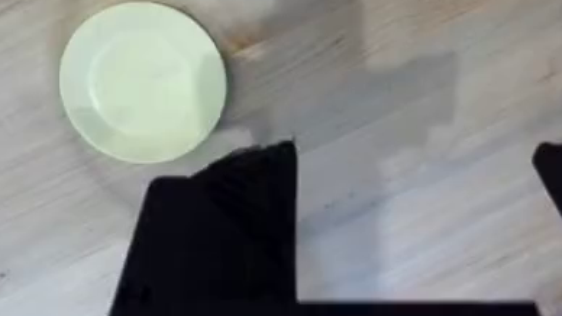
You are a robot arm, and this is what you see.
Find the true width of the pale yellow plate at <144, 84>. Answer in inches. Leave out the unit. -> 4.6
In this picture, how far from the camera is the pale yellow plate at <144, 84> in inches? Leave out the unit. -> 14.9
